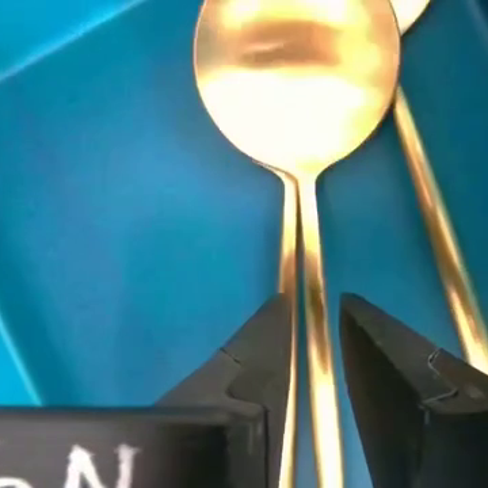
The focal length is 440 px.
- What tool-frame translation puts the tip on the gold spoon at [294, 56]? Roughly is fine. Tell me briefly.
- 1 cm left, 6 cm up and 3 cm forward, gripper frame.
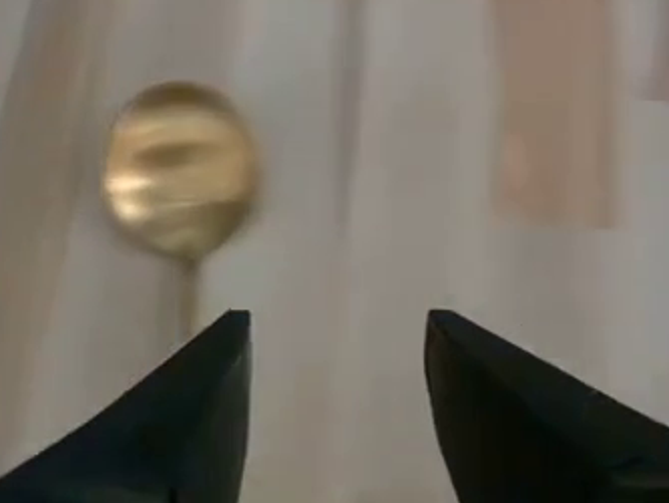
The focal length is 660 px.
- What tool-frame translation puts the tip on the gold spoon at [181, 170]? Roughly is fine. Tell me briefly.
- 4 cm left, 0 cm up and 10 cm forward, gripper frame.
